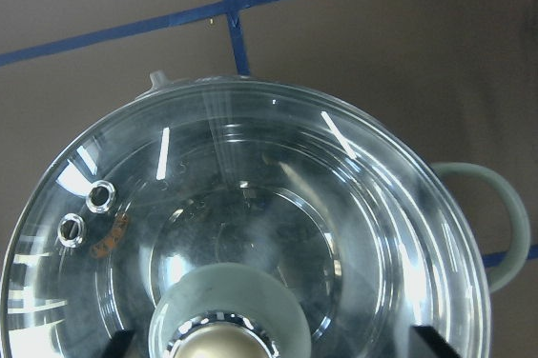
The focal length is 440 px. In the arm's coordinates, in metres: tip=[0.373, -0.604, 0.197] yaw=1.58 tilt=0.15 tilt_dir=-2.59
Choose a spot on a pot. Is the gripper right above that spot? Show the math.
Pot: at (239, 220)
Spot straight below the gripper: (270, 336)
Gap right in the image ≈ -0.022 m
Gap up in the image ≈ 0.033 m
Image right, in the arm's axes = (cos(yaw), sin(yaw)) = (cos(1.58), sin(1.58)) = (-0.009, 1.000)
Image up, in the arm's axes = (-sin(yaw), cos(yaw)) = (-1.000, -0.009)
Move = gap right · image right + gap up · image up = -0.022 · (-0.009, 1.000) + 0.033 · (-1.000, -0.009) = (-0.033, -0.022) m
Target = tip + move = (0.373, -0.604) + (-0.033, -0.022) = (0.340, -0.626) m
Length of the move = √((-0.033)² + (-0.022)²) = 0.040 m
Lined up (within 0.02 m)? 0.040 ≥ 0.02, so no
